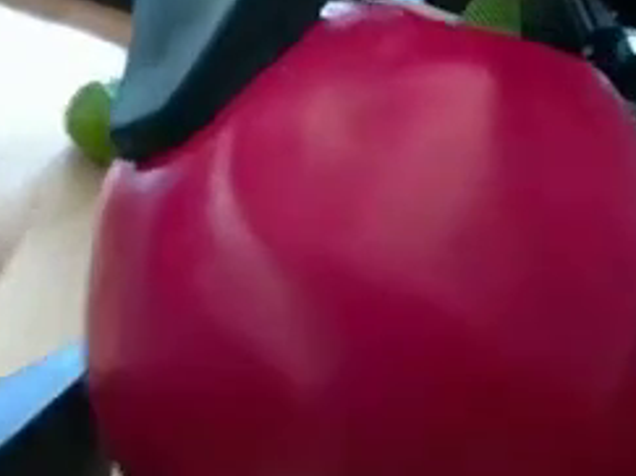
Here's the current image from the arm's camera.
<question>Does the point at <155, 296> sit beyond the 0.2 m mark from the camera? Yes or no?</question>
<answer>no</answer>
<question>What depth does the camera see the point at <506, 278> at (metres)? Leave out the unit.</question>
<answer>0.077</answer>
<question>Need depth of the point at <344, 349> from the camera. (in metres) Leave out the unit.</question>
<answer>0.077</answer>
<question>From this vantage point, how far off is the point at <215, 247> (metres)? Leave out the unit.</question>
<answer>0.081</answer>
